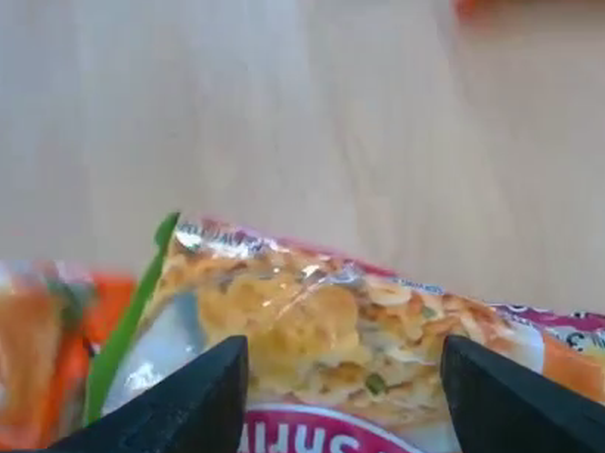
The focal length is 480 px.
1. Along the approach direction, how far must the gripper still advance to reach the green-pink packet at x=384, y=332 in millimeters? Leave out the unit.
5
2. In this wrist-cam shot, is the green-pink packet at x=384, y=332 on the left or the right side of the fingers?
right
